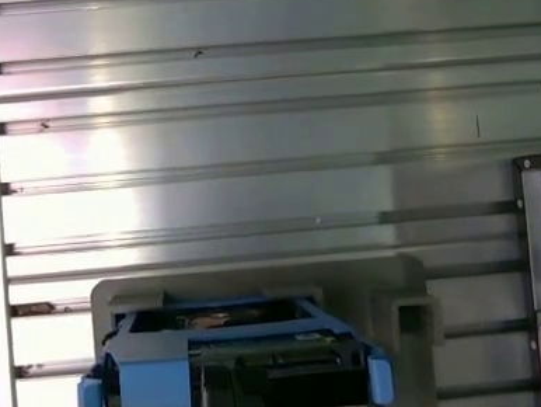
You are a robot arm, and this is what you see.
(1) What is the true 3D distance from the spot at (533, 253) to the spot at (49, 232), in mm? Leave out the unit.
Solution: 318
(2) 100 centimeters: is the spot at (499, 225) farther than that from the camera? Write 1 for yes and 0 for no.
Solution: 0
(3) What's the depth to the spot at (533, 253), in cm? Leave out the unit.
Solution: 39
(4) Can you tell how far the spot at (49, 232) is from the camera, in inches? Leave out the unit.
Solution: 14
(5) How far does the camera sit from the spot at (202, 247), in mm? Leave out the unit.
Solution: 366
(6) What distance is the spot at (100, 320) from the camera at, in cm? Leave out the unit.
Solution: 35
